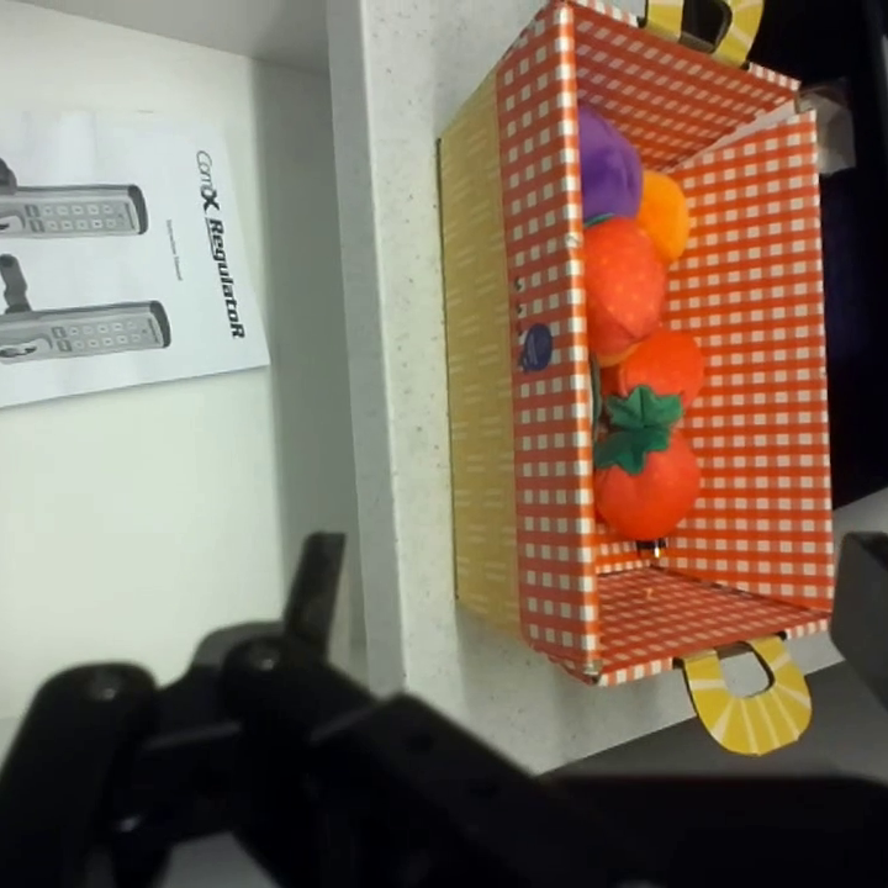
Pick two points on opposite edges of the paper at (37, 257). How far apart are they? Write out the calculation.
Actual size ≈ 14.4 cm
Edge pixels: (14, 112), (60, 396)
Size in pixels = √((60 − 14)² + (396 − 112)²) = 288 px
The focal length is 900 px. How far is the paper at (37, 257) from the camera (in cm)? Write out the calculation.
Depth = focal length × actual size / size in pixels = 900 × 14.4 / 288 = 45.0 cm
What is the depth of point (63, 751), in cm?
9.7
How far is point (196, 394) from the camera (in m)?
0.503
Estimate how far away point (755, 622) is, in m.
0.402
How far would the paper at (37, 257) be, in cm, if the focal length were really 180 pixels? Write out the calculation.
Depth = focal length × actual size / size in pixels = 180 × 14.4 / 288 = 9.0 cm
